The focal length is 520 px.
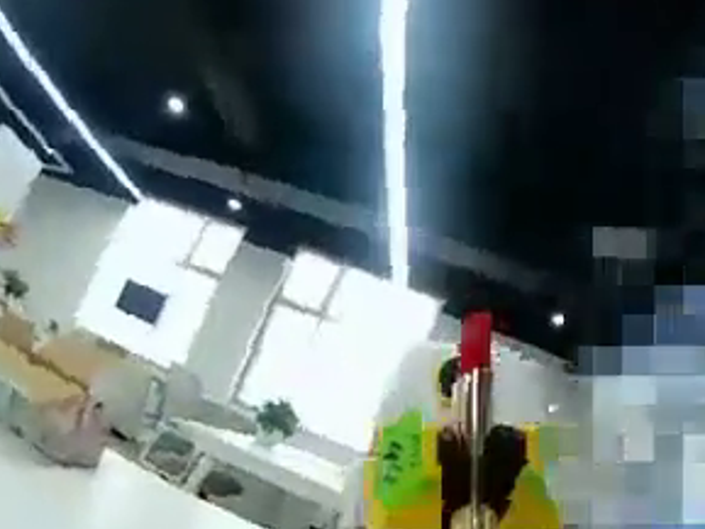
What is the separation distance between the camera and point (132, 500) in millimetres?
692

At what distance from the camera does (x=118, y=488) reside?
2.355ft

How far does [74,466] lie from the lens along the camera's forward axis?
707 mm

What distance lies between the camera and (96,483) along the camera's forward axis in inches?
26.92
